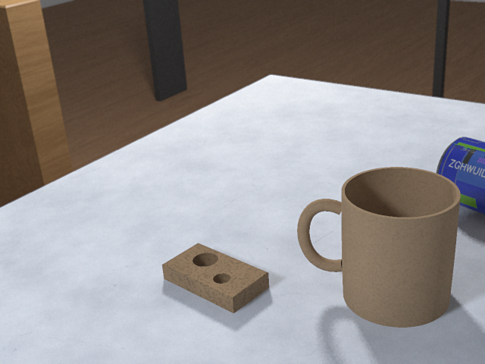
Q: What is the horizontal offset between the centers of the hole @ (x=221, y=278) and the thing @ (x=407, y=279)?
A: 14.0 cm
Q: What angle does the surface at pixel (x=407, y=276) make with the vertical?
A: 1 deg
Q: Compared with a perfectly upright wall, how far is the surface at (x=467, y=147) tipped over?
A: 72 deg
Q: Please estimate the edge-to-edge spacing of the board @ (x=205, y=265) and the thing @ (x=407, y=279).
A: 3.4 cm
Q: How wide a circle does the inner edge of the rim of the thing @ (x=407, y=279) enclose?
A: 8.1 cm
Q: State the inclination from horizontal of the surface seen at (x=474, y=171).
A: 58 deg
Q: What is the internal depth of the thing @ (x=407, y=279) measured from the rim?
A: 9.0 cm
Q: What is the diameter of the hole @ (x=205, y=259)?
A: 2.2 cm
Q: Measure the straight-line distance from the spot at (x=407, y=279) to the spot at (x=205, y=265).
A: 18.6 cm
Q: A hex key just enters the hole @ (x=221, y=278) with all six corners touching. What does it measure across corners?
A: 1.5 cm
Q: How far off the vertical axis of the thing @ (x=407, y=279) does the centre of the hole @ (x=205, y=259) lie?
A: 16.1 cm
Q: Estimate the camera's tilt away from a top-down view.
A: 64 deg
